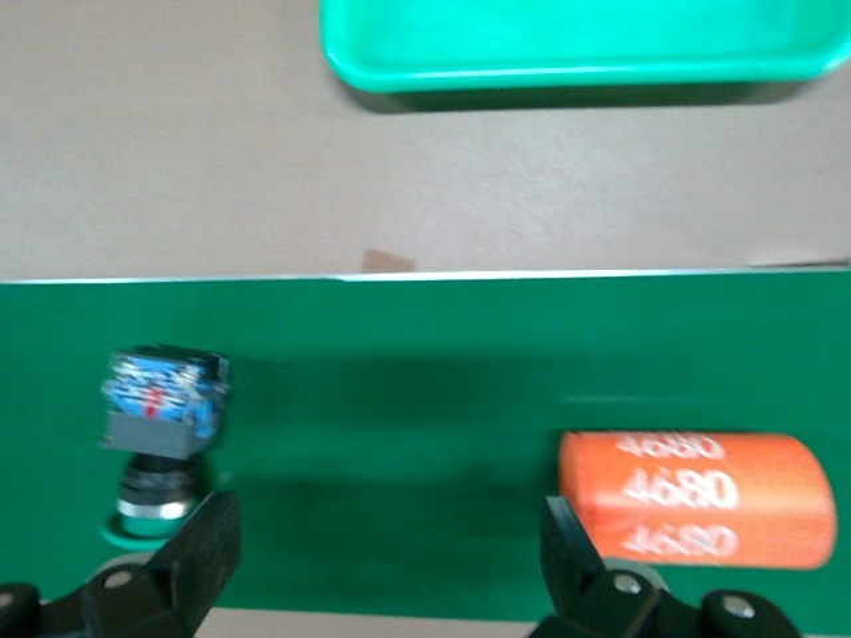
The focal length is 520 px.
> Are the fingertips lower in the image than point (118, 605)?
no
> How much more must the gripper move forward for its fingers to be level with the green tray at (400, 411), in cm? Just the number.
5.6
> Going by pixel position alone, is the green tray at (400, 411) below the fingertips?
no
